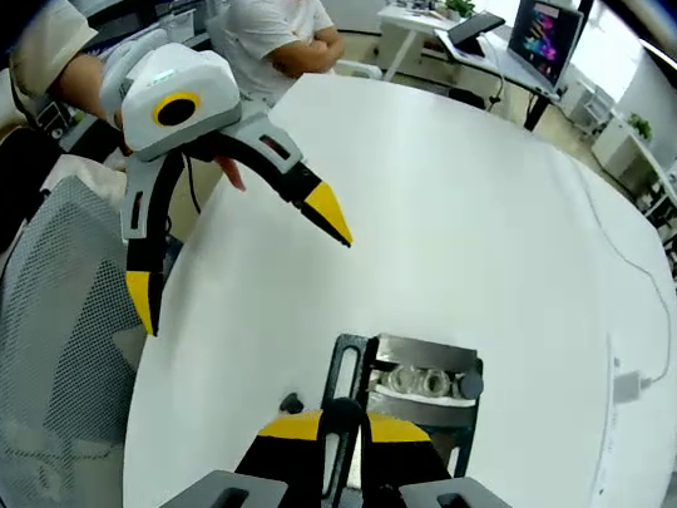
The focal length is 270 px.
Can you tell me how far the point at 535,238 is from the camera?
0.286 metres

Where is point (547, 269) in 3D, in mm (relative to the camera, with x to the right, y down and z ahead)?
(267, 10, 265)

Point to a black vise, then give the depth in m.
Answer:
[346,356], 0.205 m

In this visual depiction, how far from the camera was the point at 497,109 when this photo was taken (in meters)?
1.643

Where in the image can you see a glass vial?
(425, 379)

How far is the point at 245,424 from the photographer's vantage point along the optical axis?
174 mm

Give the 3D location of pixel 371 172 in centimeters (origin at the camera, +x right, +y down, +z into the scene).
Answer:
(4.0, -10.1, 31.5)

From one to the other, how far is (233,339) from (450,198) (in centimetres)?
28.5

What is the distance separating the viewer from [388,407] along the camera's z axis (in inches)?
5.90

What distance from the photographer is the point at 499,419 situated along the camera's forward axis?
0.179 m

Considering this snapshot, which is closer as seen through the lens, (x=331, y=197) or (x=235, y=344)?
(x=331, y=197)

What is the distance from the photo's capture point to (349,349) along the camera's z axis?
0.208m

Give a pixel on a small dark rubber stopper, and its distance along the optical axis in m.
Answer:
[341,412], 0.112 m

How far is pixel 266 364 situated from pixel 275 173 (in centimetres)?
14.9

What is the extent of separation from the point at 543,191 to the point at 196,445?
568 mm

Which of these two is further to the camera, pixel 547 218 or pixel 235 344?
pixel 547 218

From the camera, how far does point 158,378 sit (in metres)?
0.185

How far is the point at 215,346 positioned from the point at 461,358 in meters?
0.202

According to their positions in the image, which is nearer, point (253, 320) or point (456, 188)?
point (253, 320)

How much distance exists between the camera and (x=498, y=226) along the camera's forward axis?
11.37 inches
